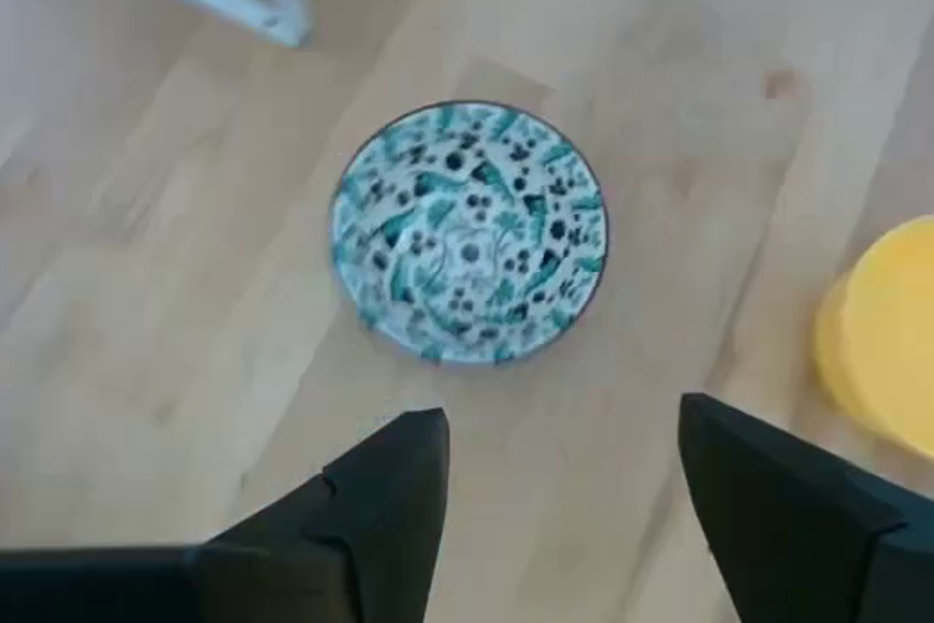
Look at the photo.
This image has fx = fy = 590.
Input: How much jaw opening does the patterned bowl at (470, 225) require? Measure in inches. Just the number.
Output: 4.7
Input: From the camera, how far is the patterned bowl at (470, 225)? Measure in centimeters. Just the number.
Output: 29.6
